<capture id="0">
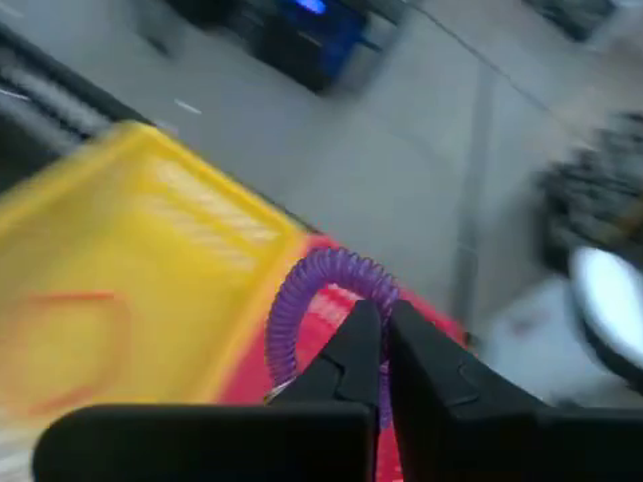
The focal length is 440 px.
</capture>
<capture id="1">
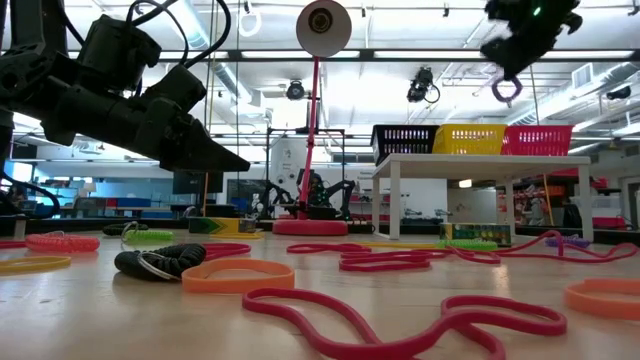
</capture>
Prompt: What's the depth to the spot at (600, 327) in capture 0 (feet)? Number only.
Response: 4.1

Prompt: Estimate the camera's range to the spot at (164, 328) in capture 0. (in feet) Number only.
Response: 0.8

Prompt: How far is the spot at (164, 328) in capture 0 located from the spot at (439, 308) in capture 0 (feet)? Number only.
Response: 5.6

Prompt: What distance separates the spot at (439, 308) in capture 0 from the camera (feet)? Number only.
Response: 6.0

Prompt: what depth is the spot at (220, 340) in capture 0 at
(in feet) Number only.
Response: 0.8

